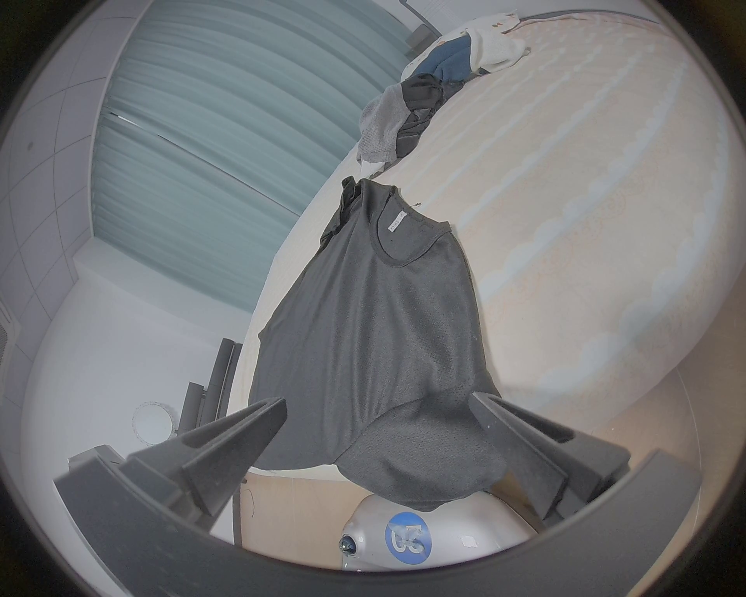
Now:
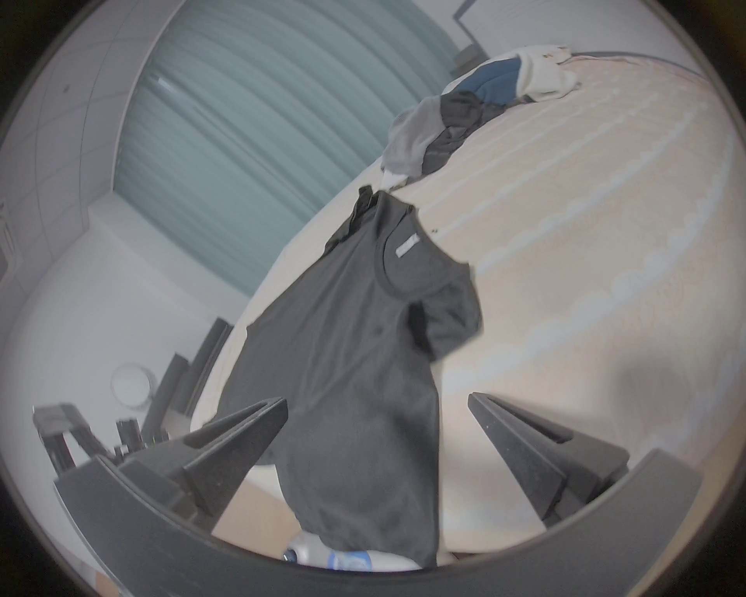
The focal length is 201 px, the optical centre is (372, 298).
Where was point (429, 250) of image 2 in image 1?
[417, 220]
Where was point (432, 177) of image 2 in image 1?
[407, 158]
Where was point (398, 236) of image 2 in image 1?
[388, 215]
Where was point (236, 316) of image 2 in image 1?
[242, 333]
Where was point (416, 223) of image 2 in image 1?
[400, 201]
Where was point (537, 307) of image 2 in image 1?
[510, 241]
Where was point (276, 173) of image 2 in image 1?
[253, 185]
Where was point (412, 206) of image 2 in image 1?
[394, 188]
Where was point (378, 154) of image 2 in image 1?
[350, 147]
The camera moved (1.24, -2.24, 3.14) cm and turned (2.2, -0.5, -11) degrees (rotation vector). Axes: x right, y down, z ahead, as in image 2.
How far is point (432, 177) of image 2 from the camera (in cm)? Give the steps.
In image 1: (407, 158)
Lens distortion: too large to triangulate
Estimated depth ≈ 31.5 cm
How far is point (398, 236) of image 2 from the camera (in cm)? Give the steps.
In image 1: (388, 215)
Lens distortion: small
Without the rotation = (388, 215) rotated by (-2.2, 0.5, 11) degrees = (404, 228)
Parallax in y = 228 - 236 = -8 px, too small to triangulate
Estimated depth ≈ 25.8 cm
